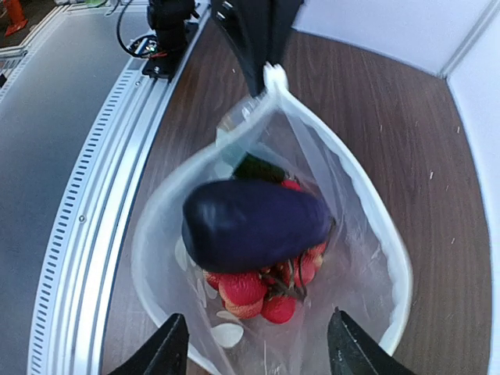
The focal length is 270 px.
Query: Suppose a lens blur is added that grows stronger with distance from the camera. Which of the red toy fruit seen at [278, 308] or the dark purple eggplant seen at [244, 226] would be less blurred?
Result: the dark purple eggplant
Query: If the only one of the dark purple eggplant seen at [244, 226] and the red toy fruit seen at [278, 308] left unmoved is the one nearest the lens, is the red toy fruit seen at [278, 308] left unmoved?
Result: no
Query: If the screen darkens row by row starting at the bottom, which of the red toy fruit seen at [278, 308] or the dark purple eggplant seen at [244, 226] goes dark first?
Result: the red toy fruit
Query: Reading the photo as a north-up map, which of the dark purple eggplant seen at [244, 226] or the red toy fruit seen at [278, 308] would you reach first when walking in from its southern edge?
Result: the red toy fruit
